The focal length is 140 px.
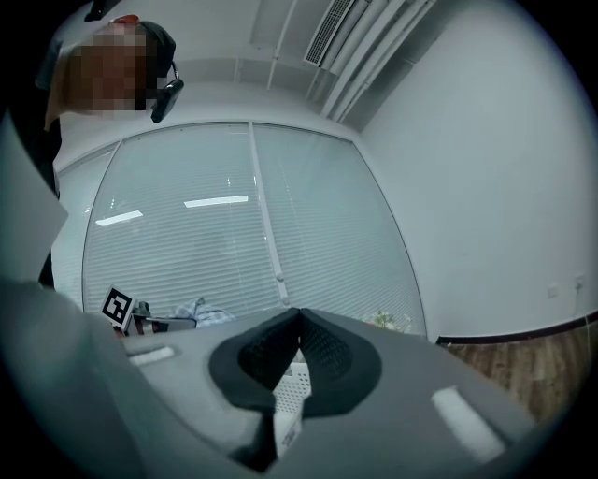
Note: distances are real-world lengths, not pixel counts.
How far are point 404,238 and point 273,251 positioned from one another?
1.175 meters

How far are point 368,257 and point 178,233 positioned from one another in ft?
3.584

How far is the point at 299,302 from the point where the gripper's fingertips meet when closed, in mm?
582

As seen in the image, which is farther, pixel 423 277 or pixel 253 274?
pixel 423 277

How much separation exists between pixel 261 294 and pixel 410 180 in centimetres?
158.4

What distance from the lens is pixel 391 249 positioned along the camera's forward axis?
100.4 centimetres

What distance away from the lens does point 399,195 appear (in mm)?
1210

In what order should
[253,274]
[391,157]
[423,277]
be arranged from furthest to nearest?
[391,157] > [423,277] > [253,274]

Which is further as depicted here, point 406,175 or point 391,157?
point 391,157

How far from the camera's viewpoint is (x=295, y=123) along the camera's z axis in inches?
45.13

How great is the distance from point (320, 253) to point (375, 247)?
18.00 inches

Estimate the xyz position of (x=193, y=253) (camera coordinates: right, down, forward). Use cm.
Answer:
(-47.7, 6.4, 54.8)

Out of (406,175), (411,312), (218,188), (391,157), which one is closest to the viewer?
(218,188)

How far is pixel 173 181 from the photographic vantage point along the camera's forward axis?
0.604m

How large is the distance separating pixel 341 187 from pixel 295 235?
581mm

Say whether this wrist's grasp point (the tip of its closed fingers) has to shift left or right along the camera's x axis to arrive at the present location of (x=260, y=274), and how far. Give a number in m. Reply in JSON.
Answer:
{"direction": "left", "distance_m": 0.174}

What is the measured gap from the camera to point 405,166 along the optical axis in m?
1.140

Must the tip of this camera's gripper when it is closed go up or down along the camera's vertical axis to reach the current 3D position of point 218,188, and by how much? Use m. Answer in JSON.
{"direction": "up", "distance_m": 0.328}

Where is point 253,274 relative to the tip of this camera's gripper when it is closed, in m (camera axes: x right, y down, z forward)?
(-0.202, 0.110, 0.507)

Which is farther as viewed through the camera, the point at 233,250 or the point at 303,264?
the point at 303,264

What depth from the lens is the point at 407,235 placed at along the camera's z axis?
1129 millimetres

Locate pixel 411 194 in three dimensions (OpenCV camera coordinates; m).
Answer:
(1.070, -0.427, 1.114)

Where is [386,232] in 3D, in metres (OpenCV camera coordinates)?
(0.709, -0.051, 1.052)

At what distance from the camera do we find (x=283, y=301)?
0.588m

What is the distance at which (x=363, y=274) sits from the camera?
0.824 meters

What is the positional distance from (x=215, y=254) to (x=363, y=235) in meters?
0.910

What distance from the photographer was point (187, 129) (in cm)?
74.0
